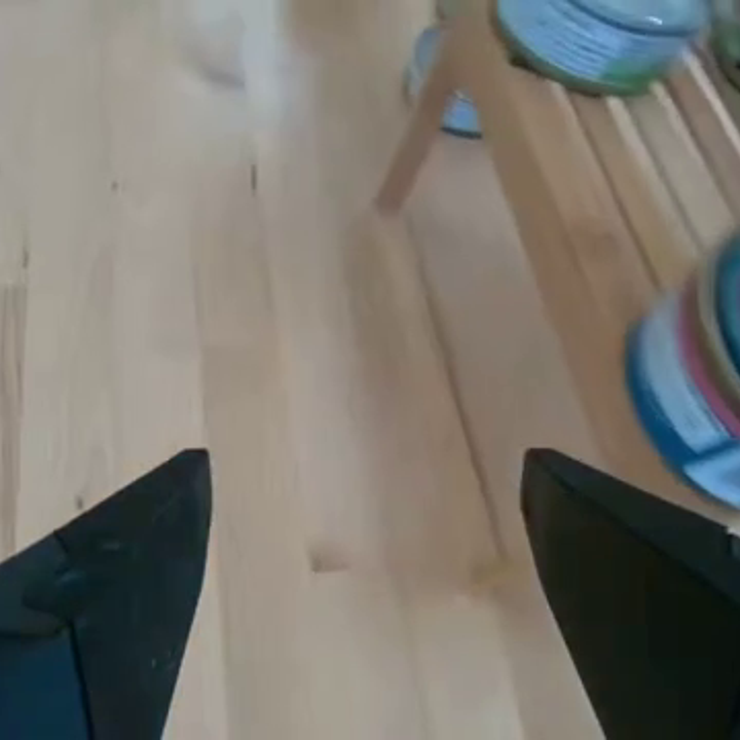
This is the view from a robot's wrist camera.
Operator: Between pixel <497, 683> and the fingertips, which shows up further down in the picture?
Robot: pixel <497, 683>
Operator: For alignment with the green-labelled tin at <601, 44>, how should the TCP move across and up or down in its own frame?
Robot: 103 millimetres right, 84 millimetres up
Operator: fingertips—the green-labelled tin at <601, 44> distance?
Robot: 231 millimetres
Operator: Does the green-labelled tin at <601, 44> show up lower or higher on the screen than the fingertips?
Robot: higher
